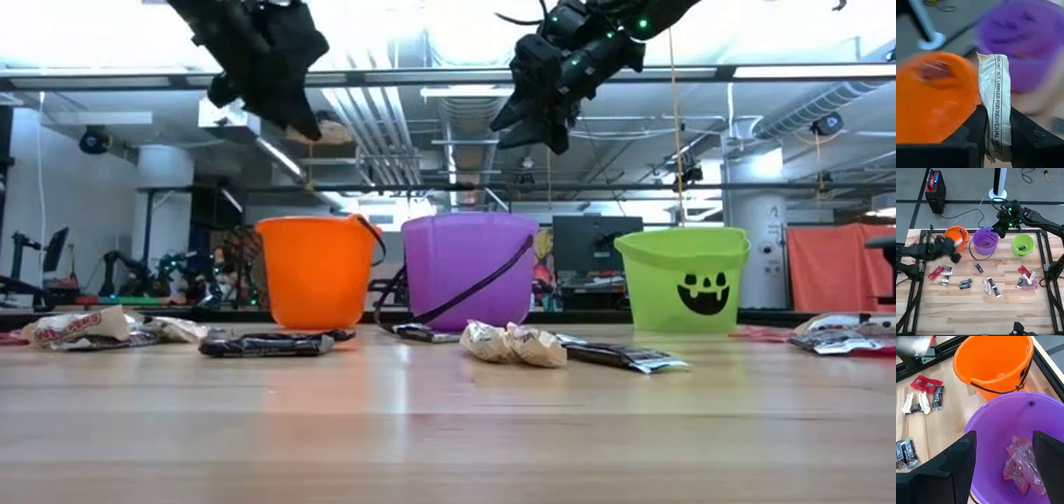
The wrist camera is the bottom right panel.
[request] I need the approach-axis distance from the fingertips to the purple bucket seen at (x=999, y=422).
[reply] The purple bucket seen at (x=999, y=422): 7.5 inches.
